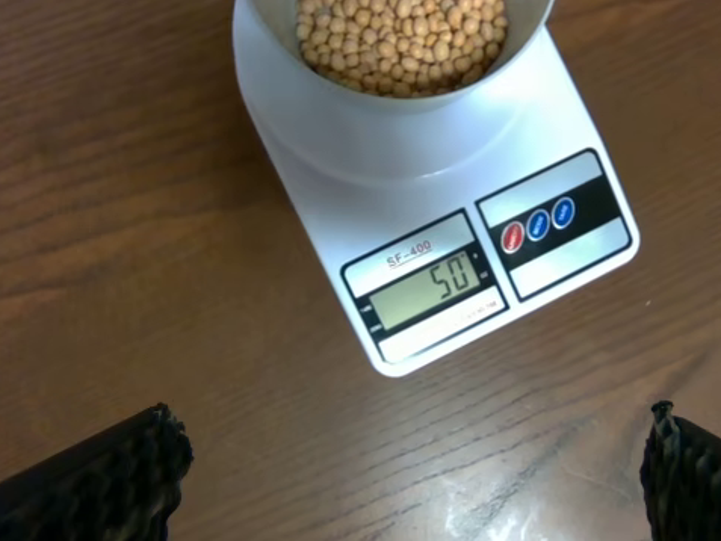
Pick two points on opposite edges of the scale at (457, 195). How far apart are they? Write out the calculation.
True size ~ 15.0 cm
Opposite edges: (292, 199), (567, 72)
Size in pixels = sqrt((567 - 292)**2 + (199 - 72)**2) = 303 px
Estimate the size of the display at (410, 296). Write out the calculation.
True size ~ 5.2 cm
Opposite edges: (376, 313), (472, 267)
Size in pixels = sqrt((472 - 376)**2 + (313 - 267)**2) = 106 px
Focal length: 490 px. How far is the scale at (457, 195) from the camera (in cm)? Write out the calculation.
Distance from the camera = focal length * true size / size in pixels = 490 * 15.0 / 303 = 24.3 cm
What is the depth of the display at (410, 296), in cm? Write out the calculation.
Distance from the camera = focal length * true size / size in pixels = 490 * 5.2 / 106 = 24.0 cm
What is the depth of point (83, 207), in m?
0.25
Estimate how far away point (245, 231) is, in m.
0.25
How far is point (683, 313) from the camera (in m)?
0.27
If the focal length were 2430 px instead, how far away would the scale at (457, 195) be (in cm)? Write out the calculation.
Distance from the camera = focal length * true size / size in pixels = 2430 * 15.0 / 303 = 120.3 cm
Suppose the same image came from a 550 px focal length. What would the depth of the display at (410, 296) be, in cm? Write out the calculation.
Distance from the camera = focal length * true size / size in pixels = 550 * 5.2 / 106 = 27.0 cm
